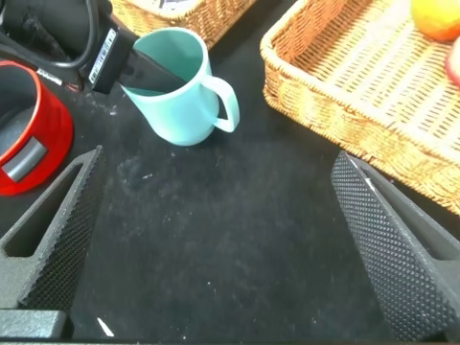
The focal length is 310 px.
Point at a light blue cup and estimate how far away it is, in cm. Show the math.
Pixel: (180, 111)
Edge pixels: (142, 112), (210, 70)
Size in pixels = sqrt((210 - 142)^2 + (112 - 70)^2) = 80 px
Physical size ≈ 6.8 cm
Depth = focal length * physical size / size in pixels = 310 * 6.8 / 80 = 26.4 cm
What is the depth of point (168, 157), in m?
0.338
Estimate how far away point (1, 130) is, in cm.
41.3
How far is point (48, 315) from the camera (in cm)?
7.0
